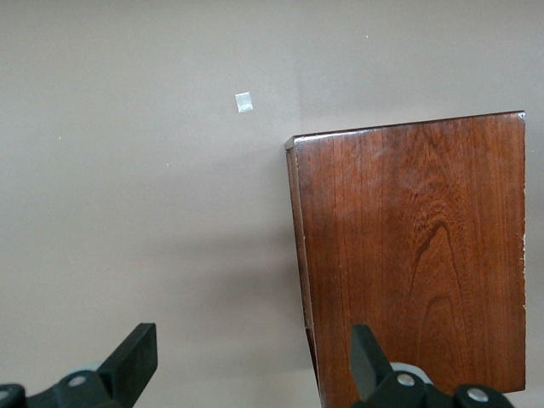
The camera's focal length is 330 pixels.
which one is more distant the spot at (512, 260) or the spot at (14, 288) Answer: the spot at (14, 288)
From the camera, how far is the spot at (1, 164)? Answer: 55.7 cm
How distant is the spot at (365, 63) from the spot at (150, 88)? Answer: 35.9 cm
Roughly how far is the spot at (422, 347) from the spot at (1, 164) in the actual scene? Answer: 70.1 cm
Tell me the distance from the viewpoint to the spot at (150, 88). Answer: 54.5 cm
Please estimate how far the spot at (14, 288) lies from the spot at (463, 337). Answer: 71.7 cm
